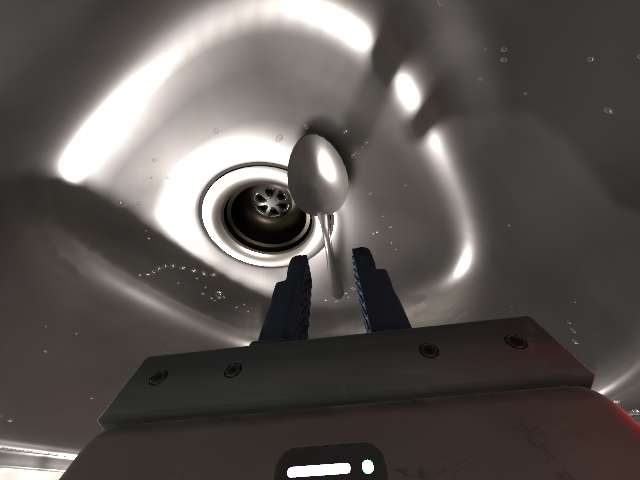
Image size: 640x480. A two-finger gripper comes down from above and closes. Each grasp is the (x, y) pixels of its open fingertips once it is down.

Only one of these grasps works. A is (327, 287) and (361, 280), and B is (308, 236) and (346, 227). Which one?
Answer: B

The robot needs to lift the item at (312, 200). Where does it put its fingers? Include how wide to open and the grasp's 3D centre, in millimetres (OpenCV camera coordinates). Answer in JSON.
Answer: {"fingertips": [[310, 240], [345, 235]], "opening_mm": 29, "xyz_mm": [6, -2, 217]}

